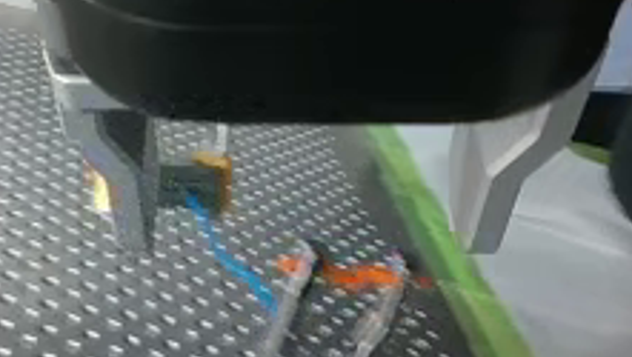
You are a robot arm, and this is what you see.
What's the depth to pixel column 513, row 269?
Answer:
About 63.6 cm from the camera.
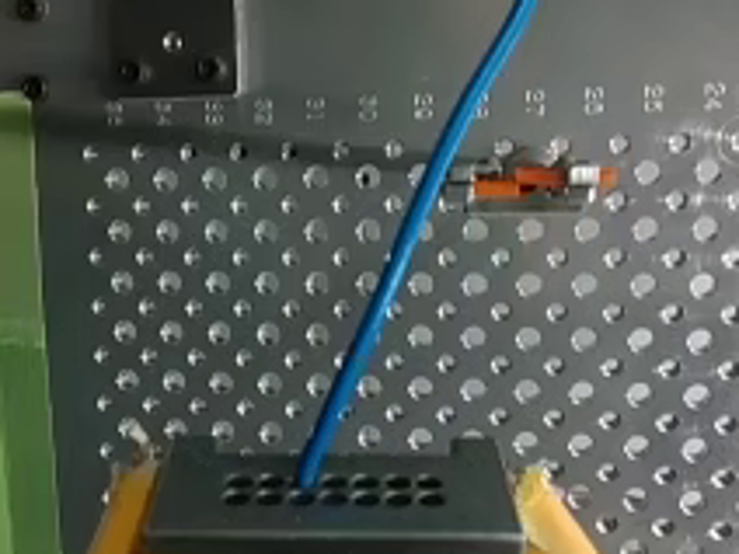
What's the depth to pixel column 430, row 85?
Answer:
About 38.9 cm from the camera.
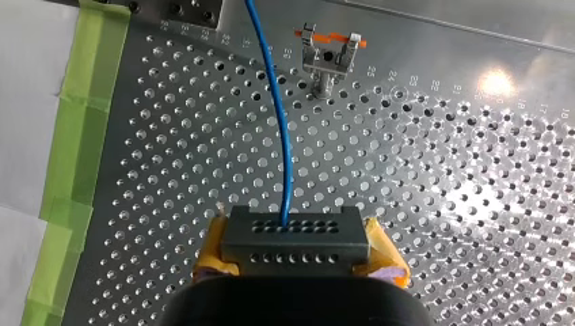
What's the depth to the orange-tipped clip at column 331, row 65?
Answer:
About 26.1 cm from the camera.
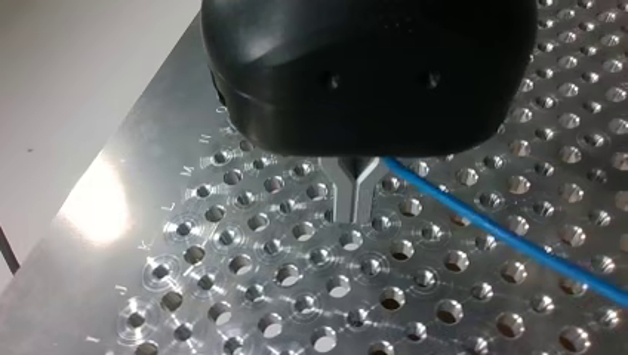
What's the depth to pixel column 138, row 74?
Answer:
About 28.8 cm from the camera.
